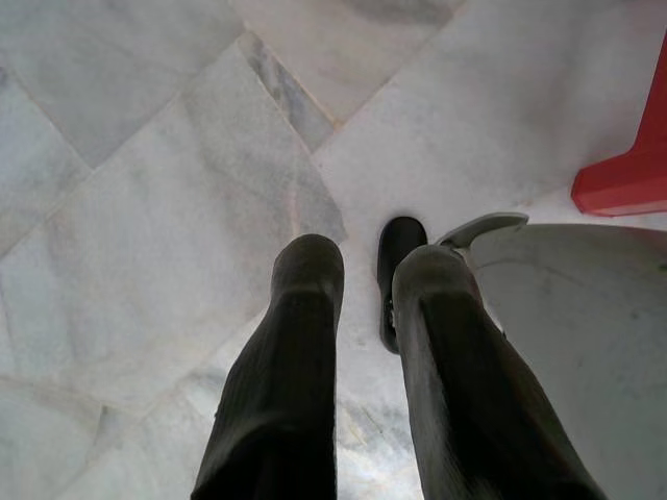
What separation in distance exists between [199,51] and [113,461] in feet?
2.165

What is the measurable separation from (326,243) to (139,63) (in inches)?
26.07

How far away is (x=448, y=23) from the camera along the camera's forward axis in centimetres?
59.3

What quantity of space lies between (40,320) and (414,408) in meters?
0.769

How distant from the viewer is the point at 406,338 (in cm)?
8.4

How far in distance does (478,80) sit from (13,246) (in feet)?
2.462

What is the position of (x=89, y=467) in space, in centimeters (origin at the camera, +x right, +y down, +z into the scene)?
(-40.6, 35.4, 68.9)

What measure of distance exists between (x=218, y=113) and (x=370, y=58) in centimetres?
23.4

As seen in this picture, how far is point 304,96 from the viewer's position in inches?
24.12

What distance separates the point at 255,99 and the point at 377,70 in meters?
0.181

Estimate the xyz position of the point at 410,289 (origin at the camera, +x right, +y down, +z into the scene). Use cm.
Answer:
(1.4, 0.8, 8.3)

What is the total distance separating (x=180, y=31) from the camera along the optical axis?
619mm

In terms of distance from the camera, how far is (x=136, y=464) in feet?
2.239

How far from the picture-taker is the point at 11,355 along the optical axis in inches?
26.68

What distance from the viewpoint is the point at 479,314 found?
0.071 meters

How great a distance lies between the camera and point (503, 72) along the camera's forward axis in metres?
0.593

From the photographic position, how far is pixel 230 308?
64.7 centimetres

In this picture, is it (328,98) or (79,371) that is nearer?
(328,98)

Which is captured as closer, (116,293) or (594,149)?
(594,149)

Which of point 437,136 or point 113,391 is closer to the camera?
point 437,136

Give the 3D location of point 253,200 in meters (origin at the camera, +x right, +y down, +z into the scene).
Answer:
(-0.124, -0.074, 0.630)
